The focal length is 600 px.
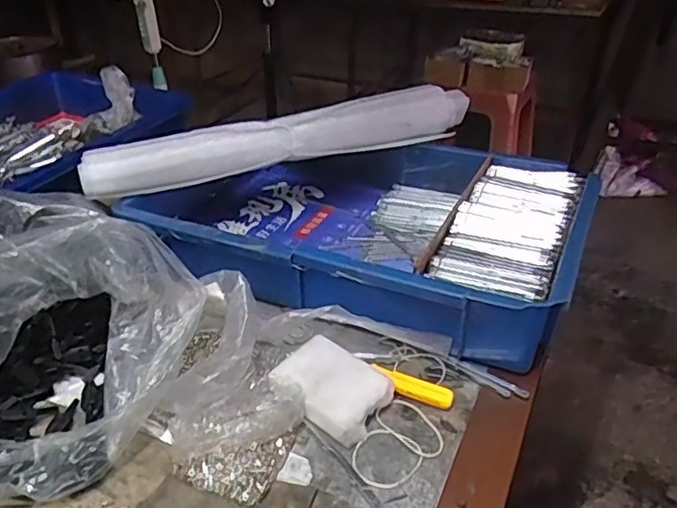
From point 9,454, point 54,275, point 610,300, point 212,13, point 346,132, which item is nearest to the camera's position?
point 9,454

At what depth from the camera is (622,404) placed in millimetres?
1292

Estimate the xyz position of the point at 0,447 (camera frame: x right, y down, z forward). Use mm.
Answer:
(-227, 130, 393)

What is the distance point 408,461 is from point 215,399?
0.145 metres

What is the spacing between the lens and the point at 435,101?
70.1 centimetres

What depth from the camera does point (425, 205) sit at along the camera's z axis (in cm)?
70.4

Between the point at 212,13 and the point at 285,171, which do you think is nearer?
the point at 285,171

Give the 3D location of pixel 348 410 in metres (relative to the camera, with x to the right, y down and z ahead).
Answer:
(0.007, 0.112, 0.434)

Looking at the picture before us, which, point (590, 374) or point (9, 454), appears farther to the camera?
point (590, 374)

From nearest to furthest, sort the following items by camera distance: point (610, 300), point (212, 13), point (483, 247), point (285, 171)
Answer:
point (483, 247), point (285, 171), point (610, 300), point (212, 13)

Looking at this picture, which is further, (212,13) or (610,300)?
(212,13)

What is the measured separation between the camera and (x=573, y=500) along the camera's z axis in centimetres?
109.7

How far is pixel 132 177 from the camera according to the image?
585mm

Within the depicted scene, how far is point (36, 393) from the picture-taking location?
18.39 inches

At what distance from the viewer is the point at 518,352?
0.489 metres

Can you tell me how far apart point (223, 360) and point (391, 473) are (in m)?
0.146

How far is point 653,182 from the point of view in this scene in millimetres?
1955

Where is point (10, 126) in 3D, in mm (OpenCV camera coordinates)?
(-415, -162, 744)

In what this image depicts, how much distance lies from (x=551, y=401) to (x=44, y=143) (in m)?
1.099

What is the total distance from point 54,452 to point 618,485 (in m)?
1.045

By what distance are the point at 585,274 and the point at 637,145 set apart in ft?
1.816

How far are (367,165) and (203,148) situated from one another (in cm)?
21.1

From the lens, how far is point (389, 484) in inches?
16.11
